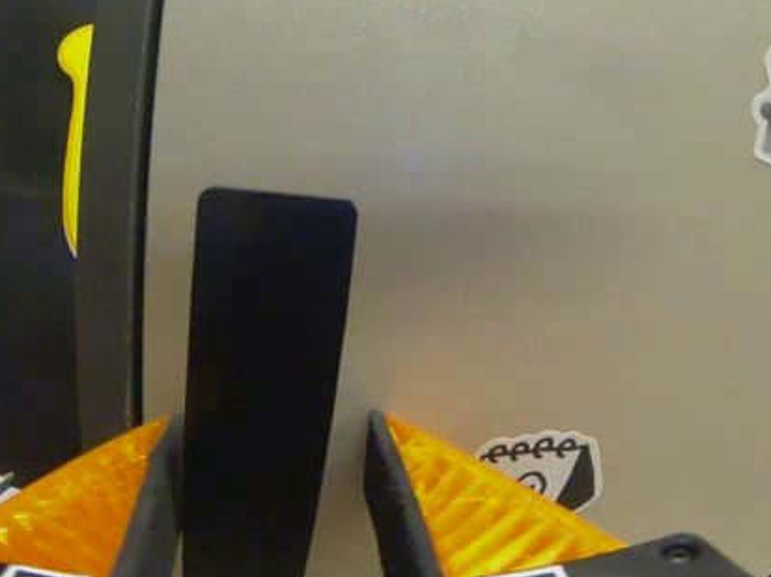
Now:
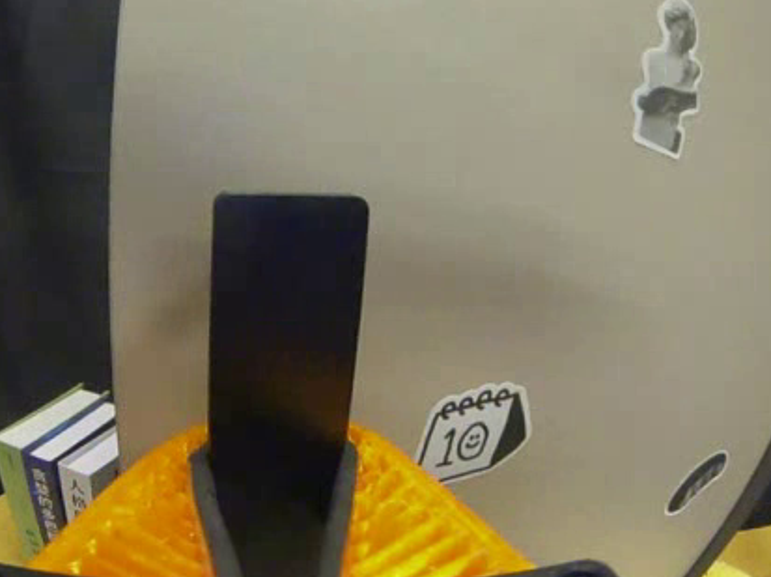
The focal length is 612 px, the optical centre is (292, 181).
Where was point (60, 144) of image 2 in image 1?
out of view
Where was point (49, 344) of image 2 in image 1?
out of view
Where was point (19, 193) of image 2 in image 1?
out of view
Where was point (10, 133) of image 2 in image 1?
out of view
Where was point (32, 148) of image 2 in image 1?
out of view
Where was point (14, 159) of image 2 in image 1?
out of view
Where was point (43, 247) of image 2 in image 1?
out of view
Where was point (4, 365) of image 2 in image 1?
out of view
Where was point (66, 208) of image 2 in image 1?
out of view
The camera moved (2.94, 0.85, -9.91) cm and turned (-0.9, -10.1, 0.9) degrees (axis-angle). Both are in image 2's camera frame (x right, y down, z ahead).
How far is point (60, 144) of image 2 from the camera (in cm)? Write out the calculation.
Match in image 1: out of view, so can't triangulate
Depth ≈ 70.5 cm
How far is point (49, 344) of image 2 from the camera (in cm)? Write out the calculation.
Match in image 1: out of view, so can't triangulate
Depth ≈ 71.3 cm
